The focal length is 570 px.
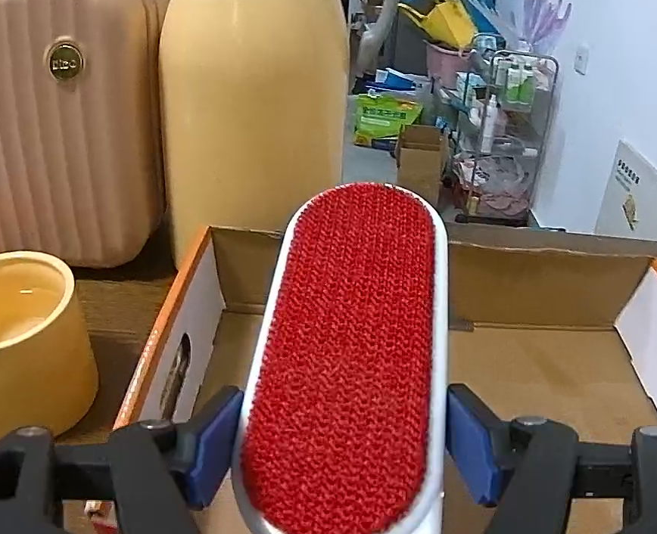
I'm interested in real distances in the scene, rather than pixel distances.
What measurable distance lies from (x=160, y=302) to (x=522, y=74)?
164.9 centimetres

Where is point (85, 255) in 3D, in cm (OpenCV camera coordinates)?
(-19.0, -0.9, 41.4)

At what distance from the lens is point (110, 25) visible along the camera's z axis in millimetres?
325

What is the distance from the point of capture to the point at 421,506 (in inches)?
4.69

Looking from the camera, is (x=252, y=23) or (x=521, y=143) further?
(x=521, y=143)

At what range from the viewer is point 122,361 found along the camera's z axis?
35.8 cm

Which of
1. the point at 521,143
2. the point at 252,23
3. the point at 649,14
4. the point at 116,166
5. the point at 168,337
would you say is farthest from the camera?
the point at 521,143

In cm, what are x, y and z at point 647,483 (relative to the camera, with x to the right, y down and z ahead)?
(5.0, 3.5, 7.5)

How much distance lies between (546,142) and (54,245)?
187.1cm

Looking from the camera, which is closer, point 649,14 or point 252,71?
point 252,71

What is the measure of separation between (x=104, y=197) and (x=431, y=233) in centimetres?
29.0

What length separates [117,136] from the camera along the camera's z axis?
36.6 cm

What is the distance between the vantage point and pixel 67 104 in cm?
34.8

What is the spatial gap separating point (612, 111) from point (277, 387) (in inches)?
62.22

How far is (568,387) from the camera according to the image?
0.354 meters

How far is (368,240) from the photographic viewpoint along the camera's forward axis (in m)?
0.175

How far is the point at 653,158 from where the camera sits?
1.201 meters

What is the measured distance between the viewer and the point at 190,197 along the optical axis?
0.398 m

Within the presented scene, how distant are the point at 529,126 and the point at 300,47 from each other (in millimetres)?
1762

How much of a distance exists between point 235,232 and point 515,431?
11.51 inches

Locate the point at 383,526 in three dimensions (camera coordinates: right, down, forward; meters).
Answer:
(0.012, 0.058, 0.116)

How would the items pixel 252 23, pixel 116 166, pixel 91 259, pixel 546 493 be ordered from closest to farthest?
pixel 546 493 < pixel 252 23 < pixel 116 166 < pixel 91 259

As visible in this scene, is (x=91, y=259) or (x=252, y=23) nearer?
(x=252, y=23)
